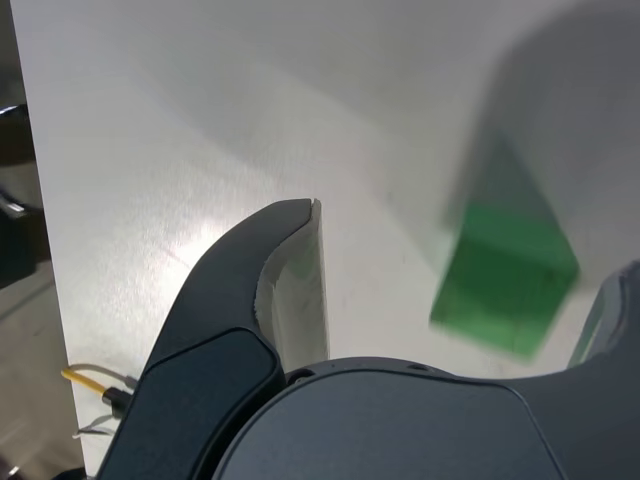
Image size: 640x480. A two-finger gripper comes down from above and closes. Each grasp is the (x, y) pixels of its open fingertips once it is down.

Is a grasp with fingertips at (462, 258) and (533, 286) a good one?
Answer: No

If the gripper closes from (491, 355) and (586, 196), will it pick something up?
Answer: Yes

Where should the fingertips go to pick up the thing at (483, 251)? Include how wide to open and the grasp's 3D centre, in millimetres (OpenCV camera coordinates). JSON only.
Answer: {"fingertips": [[425, 246], [576, 300]], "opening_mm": 64, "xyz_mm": [78, 14, 168]}

